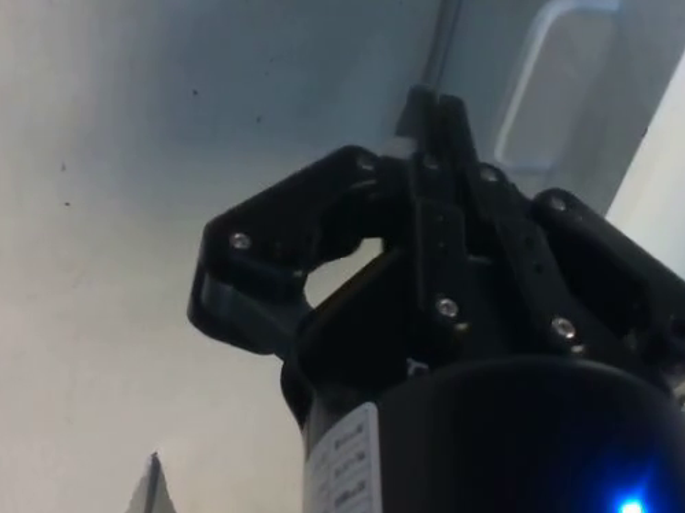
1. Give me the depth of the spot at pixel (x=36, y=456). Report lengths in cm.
about 59.4 cm
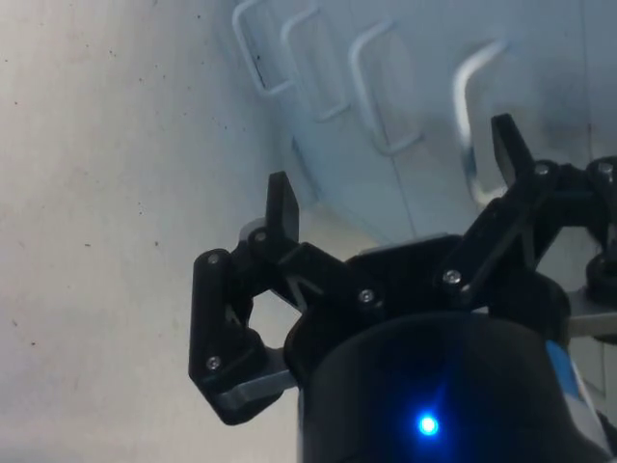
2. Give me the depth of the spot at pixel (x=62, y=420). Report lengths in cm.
about 54.3 cm
